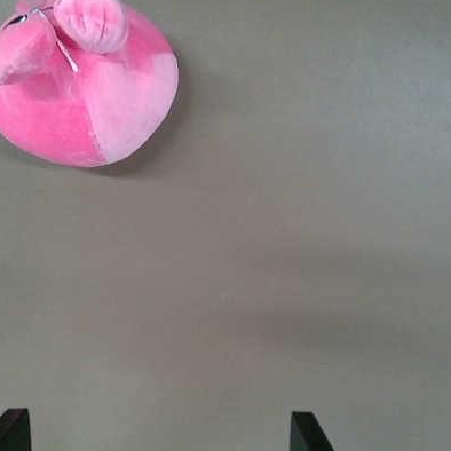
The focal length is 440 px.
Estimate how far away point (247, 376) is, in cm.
62.2
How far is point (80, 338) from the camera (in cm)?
59.4
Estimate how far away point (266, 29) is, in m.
0.49
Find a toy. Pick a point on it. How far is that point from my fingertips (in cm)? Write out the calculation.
Where the fingertips would meet: at (164, 422), depth ~ 16.4 cm
Toy: at (80, 82), depth ~ 36.5 cm
Forward = object depth - fingertip depth = 36.5 - 16.4 = 20.1 cm
Right of the fingertips ~ -8.3 cm
Down from the fingertips ~ -20.8 cm
Total distance = sqrt(forward**2 + right**2 + down**2) = sqrt(20.1**2 + (-8.3)**2 + (-20.8)**2) = 30.1 cm
